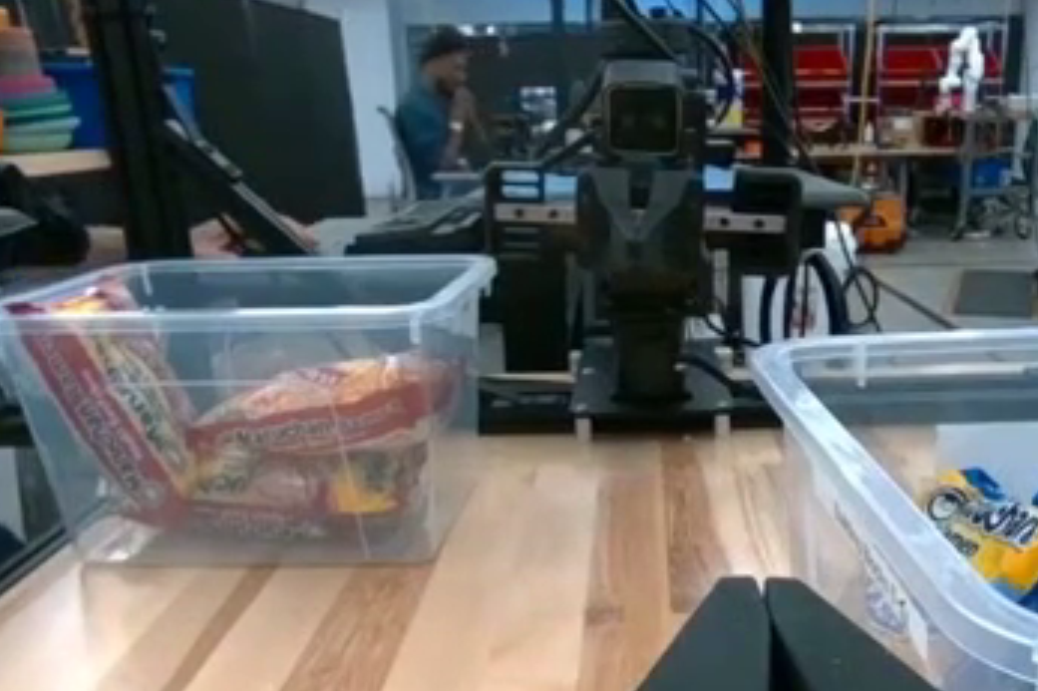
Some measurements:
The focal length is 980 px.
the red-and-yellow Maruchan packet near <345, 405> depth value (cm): 50.8
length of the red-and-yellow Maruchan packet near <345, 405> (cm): 12.8
